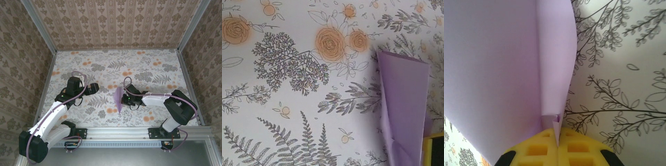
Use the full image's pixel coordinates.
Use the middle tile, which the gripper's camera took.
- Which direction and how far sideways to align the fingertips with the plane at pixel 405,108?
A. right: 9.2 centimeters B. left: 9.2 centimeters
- A. right: 9.2 centimeters
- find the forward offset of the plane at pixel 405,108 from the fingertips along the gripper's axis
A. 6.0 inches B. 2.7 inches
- A. 6.0 inches
